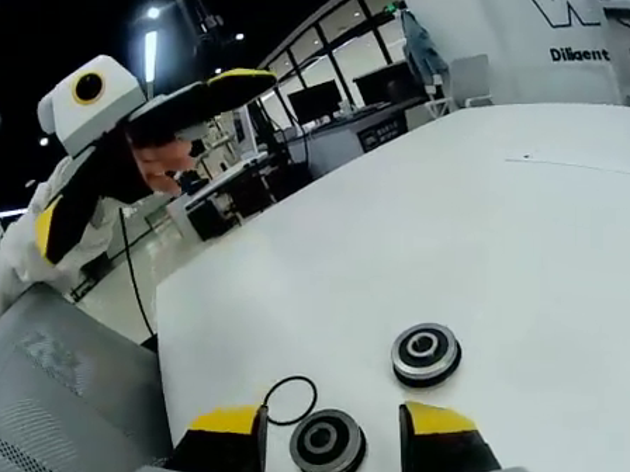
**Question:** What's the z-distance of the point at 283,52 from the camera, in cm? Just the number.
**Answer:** 446.0

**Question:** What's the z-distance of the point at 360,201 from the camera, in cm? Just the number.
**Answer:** 48.3

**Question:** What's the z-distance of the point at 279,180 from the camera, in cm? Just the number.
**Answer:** 296.0

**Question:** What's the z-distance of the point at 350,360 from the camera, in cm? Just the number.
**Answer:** 20.0

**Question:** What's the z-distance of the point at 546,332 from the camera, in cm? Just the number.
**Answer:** 14.0

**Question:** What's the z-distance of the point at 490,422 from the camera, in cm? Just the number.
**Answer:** 11.3

